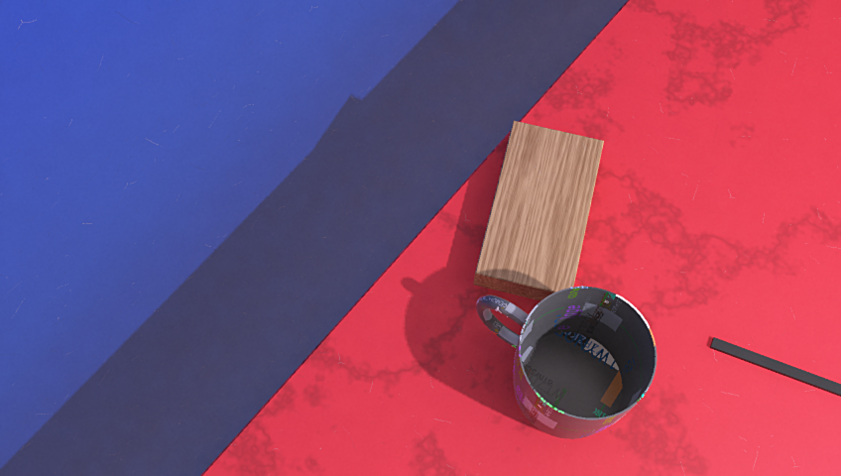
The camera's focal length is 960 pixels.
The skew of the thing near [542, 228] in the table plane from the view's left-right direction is 76 degrees.
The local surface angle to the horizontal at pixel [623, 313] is 89 degrees.
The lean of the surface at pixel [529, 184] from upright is 90 degrees.
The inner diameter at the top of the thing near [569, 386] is 0.091 m.
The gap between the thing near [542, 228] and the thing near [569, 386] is 0.017 m.
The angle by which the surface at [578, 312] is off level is 87 degrees.
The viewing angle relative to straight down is 22 degrees.
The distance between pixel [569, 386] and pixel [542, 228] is 0.124 m.
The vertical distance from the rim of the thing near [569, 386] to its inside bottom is 0.091 m.
